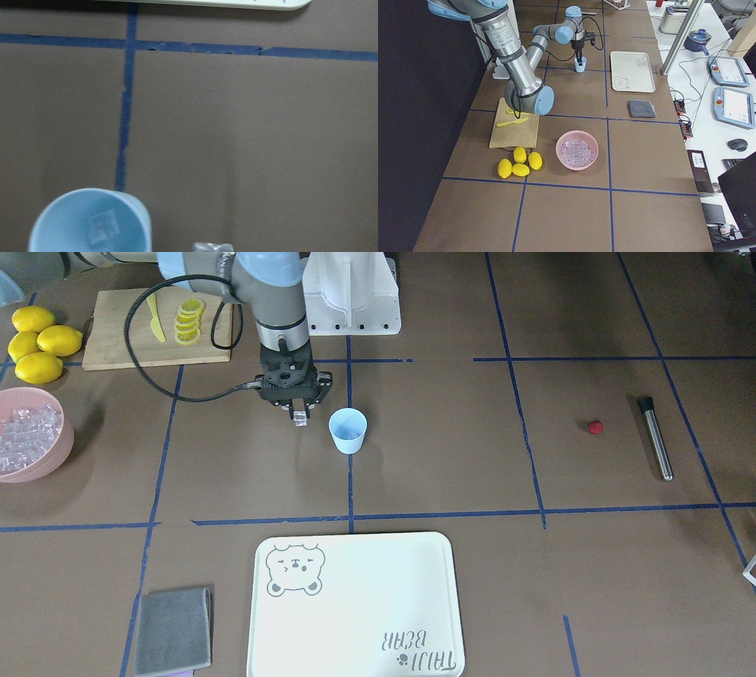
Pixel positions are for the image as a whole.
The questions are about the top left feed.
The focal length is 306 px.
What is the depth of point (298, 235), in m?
0.274
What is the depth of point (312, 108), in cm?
29.1
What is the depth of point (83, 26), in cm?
30.2
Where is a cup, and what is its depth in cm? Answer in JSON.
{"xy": [89, 243], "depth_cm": 25.9}
